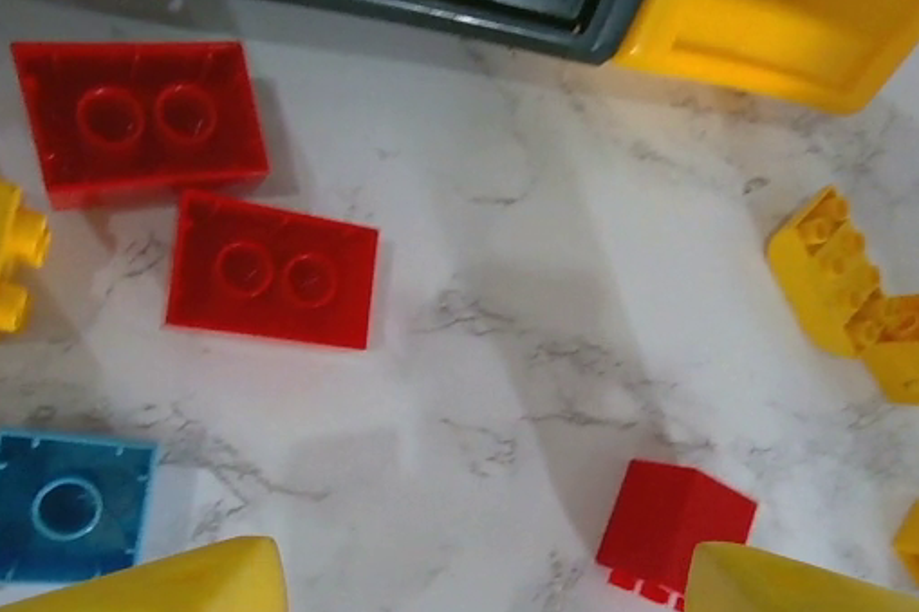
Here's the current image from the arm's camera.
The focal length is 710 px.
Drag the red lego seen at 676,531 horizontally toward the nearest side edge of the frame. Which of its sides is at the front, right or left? Right.
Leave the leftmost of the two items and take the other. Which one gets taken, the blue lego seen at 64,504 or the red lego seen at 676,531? The red lego.
